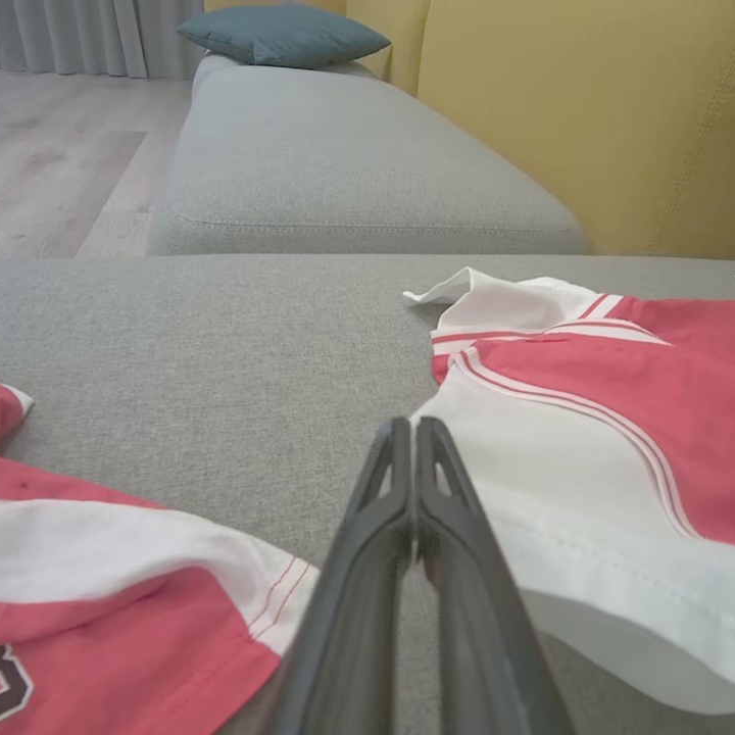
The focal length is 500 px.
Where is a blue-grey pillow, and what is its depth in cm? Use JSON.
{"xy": [300, 37], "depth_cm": 138.5}
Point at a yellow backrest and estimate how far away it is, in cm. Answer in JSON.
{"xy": [685, 110], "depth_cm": 56.5}
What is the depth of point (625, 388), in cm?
20.7
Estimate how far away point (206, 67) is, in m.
1.46
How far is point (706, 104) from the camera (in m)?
0.55
